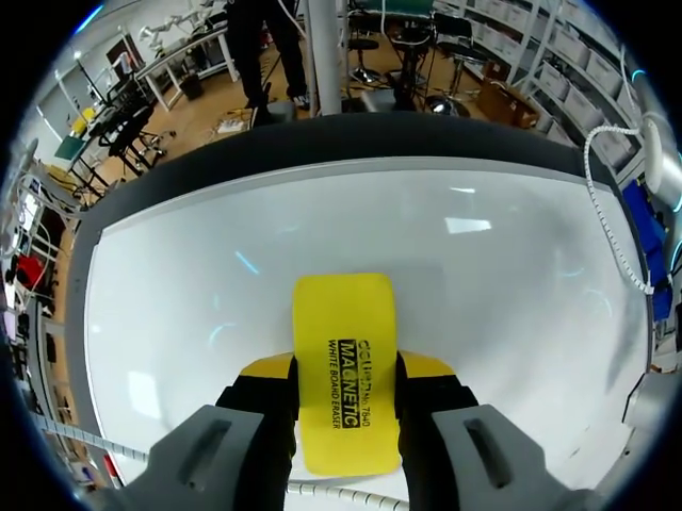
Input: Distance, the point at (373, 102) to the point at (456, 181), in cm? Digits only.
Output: 97.0
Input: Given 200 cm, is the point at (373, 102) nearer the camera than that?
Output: Yes.
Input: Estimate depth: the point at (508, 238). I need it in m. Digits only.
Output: 0.141
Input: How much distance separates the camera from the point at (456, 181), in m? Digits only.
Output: 0.159
